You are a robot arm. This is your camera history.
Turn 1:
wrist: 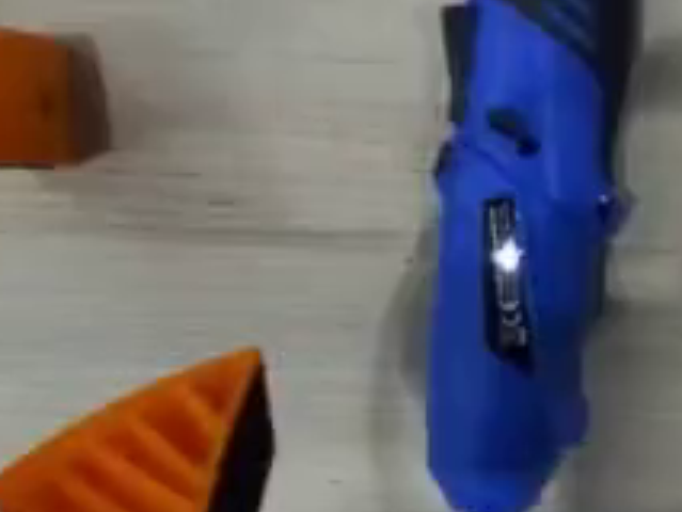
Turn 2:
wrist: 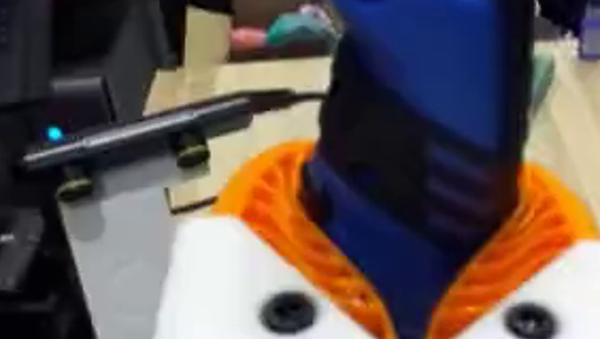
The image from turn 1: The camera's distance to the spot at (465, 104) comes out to 0.336 metres.
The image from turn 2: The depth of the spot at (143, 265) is 0.450 metres.
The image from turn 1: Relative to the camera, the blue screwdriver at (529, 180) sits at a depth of 0.325 metres.
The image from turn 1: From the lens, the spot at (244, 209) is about 0.385 metres away.
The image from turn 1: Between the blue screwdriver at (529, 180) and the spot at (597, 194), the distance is 0.021 metres.
